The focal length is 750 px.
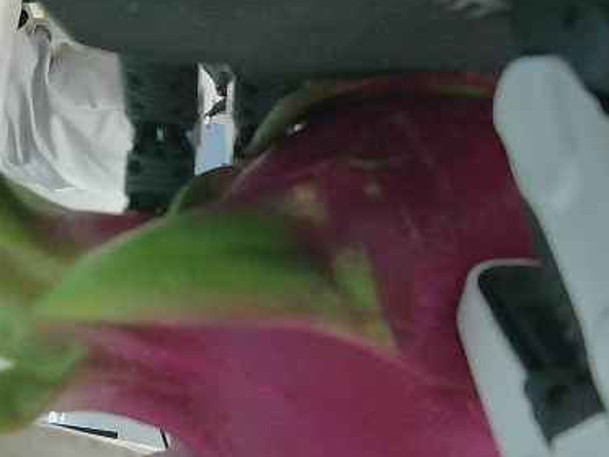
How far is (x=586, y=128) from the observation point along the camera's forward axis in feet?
0.237

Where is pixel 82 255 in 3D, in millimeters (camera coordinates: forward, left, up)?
(120, 36, -4)

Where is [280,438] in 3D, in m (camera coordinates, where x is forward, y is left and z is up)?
(0.113, 0.004, -0.032)

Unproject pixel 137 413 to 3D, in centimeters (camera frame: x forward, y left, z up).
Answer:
(12.1, 2.7, -3.0)

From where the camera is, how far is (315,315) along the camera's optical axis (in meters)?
0.102

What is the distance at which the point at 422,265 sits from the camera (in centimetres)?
10.2

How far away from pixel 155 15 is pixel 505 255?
55 mm

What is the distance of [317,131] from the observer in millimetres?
112

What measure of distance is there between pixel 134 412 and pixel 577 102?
0.272 ft

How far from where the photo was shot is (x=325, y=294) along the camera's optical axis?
0.102m

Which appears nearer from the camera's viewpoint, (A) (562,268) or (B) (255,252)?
(A) (562,268)

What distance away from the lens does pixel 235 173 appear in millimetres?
120

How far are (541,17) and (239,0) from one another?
0.036m

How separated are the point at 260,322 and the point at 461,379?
0.095 ft

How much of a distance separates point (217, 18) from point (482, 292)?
48 mm

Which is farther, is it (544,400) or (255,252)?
(255,252)

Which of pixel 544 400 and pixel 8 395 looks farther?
pixel 8 395

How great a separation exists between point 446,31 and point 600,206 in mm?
35

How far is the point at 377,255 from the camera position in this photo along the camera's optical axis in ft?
0.338

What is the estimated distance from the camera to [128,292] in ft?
0.343

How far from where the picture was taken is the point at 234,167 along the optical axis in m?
0.122
